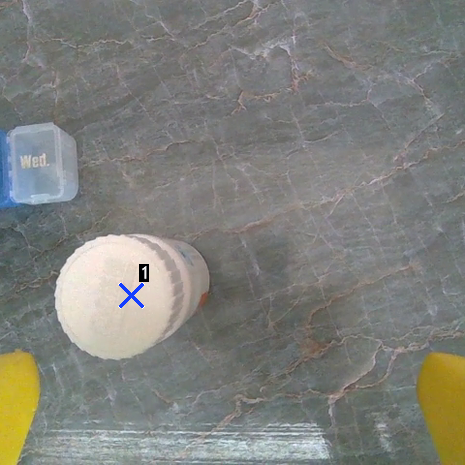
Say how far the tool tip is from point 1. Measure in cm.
Point 1 is 4.4 cm away.
